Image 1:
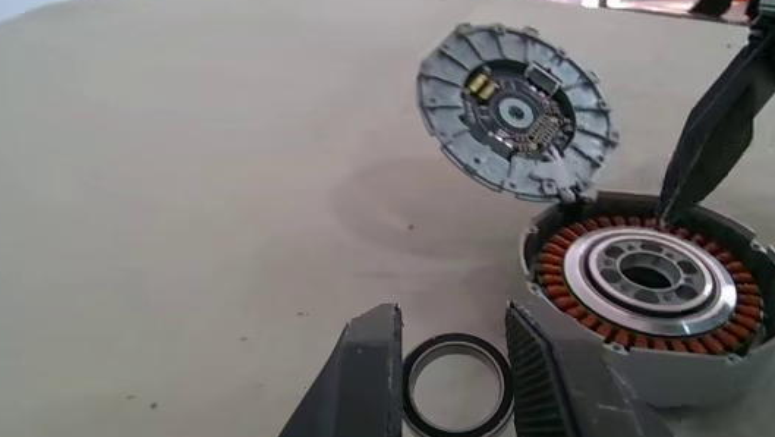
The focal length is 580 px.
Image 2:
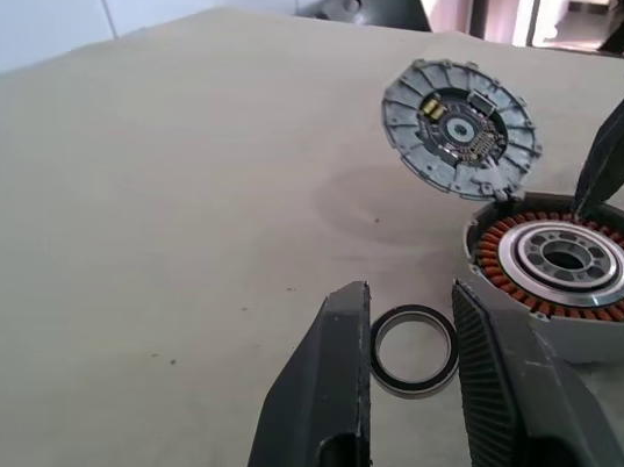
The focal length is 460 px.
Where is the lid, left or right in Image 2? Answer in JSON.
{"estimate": "right"}
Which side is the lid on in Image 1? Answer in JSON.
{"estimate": "right"}
